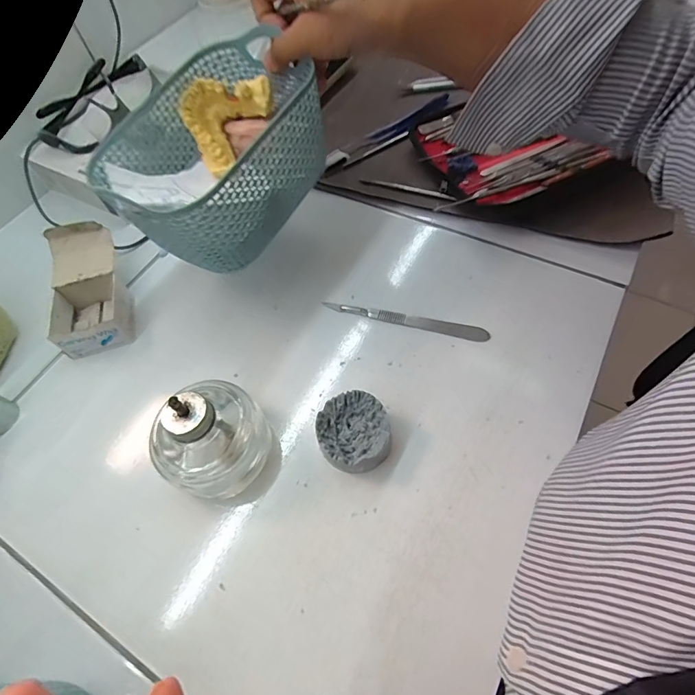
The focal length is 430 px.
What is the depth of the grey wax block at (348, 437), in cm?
30.0
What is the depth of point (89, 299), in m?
0.35
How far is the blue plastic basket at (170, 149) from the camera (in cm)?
33.0
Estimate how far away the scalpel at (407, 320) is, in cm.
35.7
